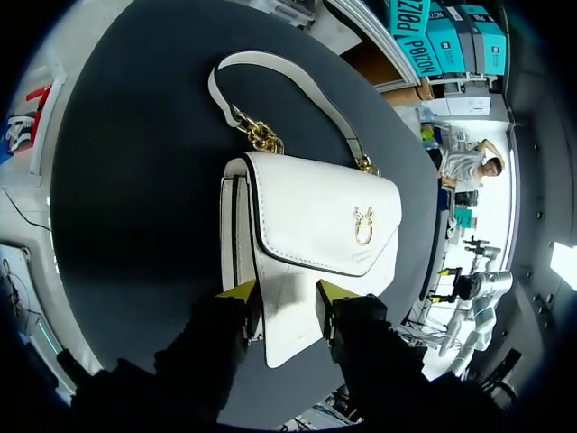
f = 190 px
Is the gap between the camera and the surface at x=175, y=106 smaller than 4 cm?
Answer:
No.
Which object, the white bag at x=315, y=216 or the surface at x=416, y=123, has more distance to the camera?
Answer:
surface at x=416, y=123
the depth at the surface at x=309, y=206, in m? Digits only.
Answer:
0.116
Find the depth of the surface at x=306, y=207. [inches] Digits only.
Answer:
4.5
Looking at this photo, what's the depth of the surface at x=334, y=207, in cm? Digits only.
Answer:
13.0
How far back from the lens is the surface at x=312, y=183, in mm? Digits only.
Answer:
118
